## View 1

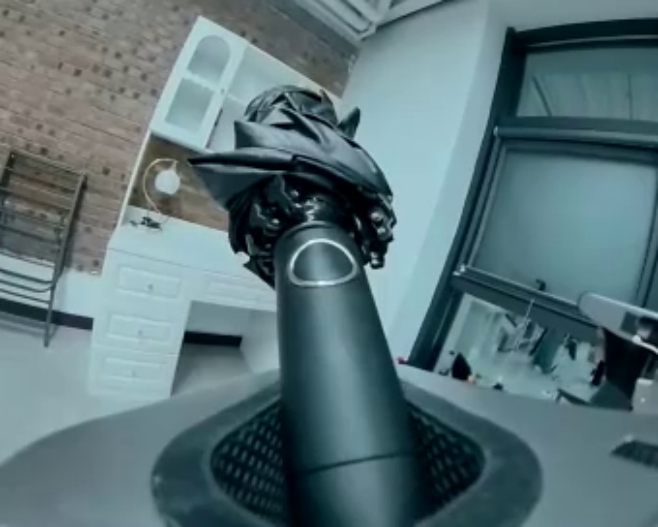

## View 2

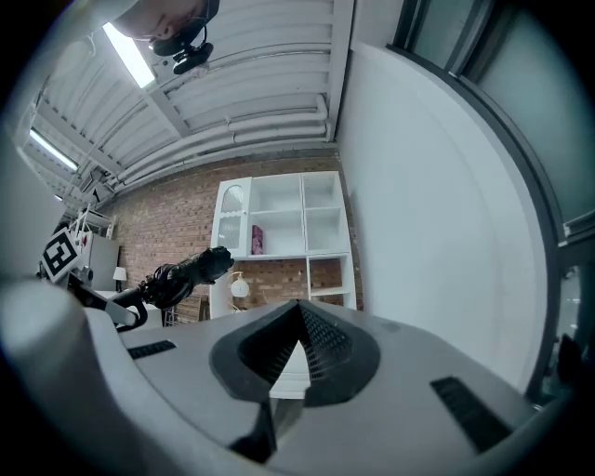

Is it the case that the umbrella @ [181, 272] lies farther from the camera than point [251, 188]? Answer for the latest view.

No

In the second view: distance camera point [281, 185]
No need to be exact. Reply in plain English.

Point [281, 185] sits about 1203 mm away.

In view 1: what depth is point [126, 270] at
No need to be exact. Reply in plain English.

Depth: 1084 mm.

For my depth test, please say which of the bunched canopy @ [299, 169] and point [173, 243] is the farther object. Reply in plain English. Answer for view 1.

Point [173, 243] is the farther one.

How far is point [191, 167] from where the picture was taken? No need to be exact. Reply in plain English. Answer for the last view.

It's about 1602 mm away.

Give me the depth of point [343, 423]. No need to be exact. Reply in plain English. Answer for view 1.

It's 80 mm away.

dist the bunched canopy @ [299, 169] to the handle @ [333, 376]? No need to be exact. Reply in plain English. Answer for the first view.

roughly 79 mm

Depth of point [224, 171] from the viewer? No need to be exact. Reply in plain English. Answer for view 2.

Maybe 1533 mm.

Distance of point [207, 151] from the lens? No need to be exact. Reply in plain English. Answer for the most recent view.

It's 1437 mm away.

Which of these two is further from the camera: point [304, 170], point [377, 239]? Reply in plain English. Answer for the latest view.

Point [304, 170].

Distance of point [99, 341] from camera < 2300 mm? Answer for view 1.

Yes

